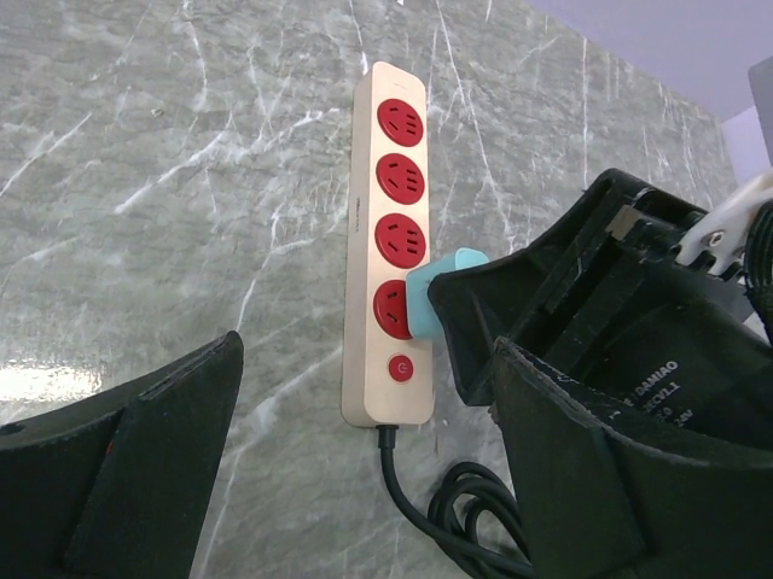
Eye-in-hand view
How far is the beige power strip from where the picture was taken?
30.5 cm

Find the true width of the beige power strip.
5.1 cm

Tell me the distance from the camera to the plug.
25.6 cm

